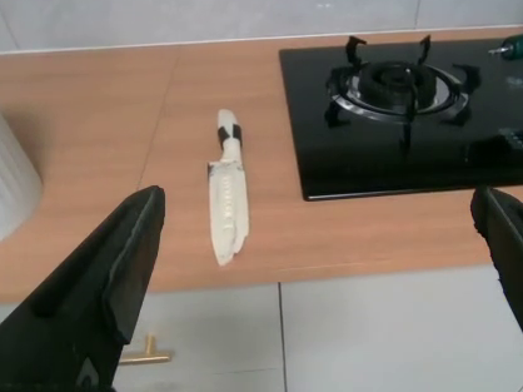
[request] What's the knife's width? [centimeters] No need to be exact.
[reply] About 4 centimetres.
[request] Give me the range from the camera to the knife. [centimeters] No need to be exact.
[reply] I'd say 42 centimetres.
